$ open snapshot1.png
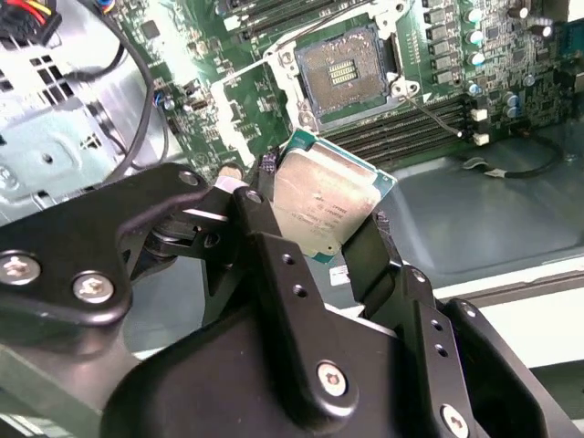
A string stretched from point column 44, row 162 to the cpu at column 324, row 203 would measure 18.6 centimetres.
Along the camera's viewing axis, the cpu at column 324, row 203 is 14.8 centimetres out.
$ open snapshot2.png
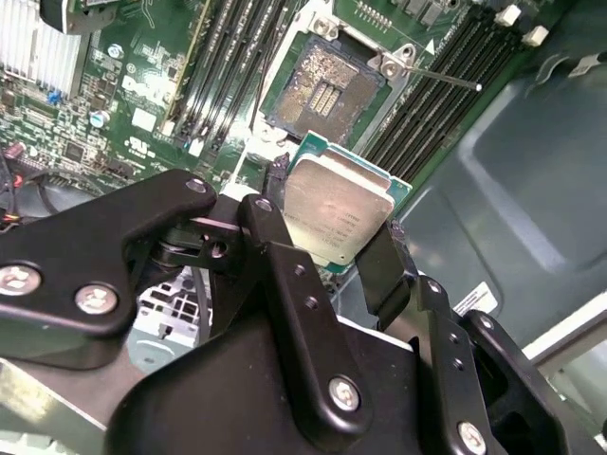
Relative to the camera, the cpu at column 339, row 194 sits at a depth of 14.3 centimetres.
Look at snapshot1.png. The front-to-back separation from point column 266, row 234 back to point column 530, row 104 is 17.7 centimetres.
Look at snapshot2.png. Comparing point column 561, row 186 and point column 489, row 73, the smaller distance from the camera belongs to point column 561, row 186.
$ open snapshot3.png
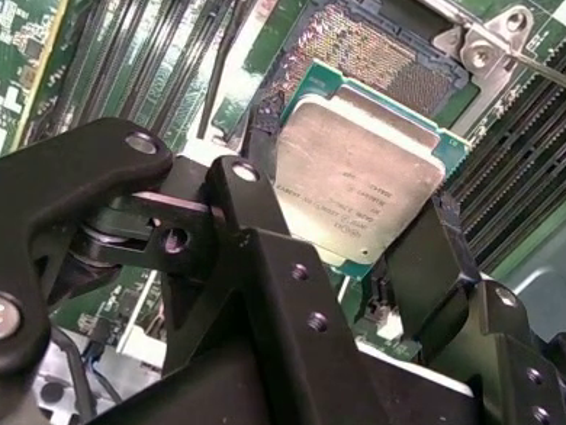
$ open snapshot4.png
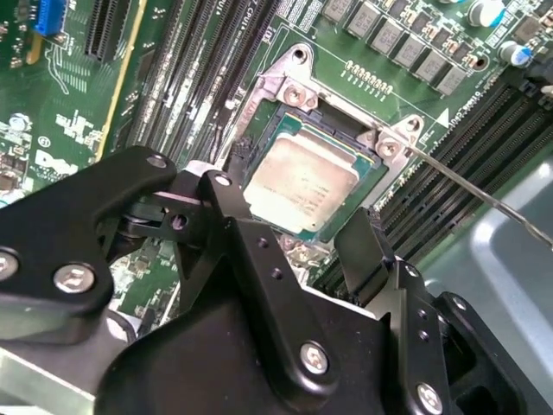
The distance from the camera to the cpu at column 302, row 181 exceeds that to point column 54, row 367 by 9.7 centimetres.
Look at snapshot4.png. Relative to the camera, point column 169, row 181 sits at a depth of 10.4 centimetres.
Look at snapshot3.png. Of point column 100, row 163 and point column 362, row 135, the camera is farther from point column 362, row 135.
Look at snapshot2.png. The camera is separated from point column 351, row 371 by 6.7 centimetres.
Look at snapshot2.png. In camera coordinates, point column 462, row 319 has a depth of 11.8 centimetres.
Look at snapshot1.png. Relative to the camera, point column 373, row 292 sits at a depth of 13.1 centimetres.
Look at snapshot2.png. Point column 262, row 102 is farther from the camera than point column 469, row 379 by 14.9 centimetres.
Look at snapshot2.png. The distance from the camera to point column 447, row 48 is 21.0 centimetres.
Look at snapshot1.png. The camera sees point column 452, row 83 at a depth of 26.7 centimetres.
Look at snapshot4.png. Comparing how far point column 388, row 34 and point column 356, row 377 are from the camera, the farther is point column 388, row 34.
